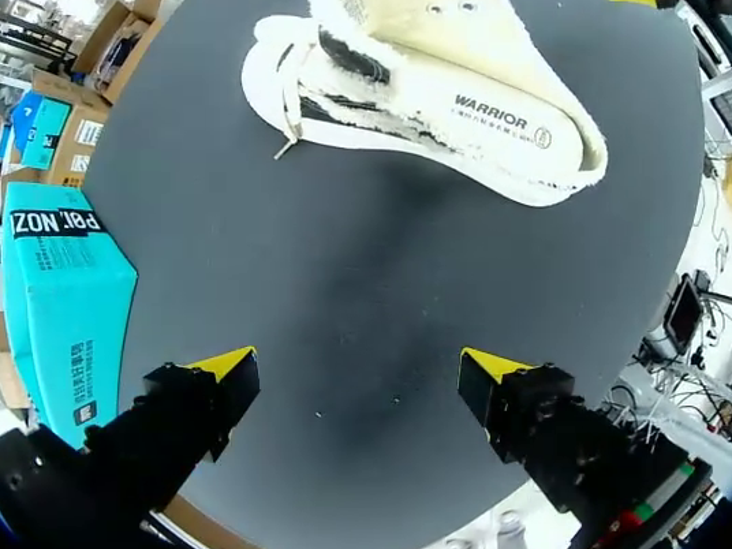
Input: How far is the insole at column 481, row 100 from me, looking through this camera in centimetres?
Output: 15.5cm.
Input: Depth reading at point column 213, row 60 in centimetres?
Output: 20.5cm.
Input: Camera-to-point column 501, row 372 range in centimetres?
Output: 8.1cm.
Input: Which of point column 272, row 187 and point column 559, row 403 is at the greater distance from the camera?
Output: Point column 272, row 187.
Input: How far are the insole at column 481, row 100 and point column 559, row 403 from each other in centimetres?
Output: 17.9cm.
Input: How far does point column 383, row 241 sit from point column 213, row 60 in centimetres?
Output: 25.6cm.
